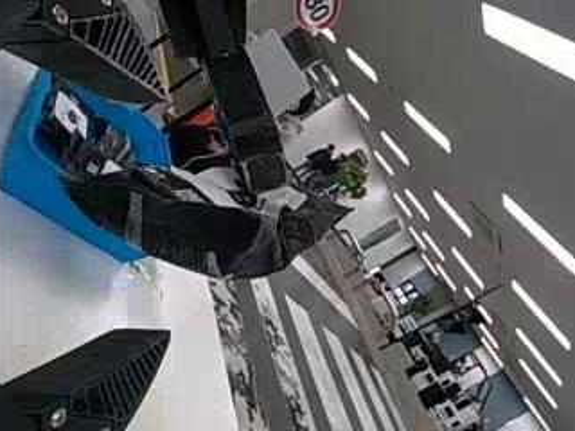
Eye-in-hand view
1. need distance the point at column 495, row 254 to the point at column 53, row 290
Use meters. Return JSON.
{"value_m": 6.52}
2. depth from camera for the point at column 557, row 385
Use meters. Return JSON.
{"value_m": 6.40}
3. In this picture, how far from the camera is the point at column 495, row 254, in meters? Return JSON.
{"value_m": 5.90}
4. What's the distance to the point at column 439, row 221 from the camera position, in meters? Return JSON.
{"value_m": 6.96}
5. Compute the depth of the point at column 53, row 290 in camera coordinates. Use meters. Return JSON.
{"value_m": 0.42}
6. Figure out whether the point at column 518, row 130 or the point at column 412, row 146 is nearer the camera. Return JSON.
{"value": "point at column 518, row 130"}
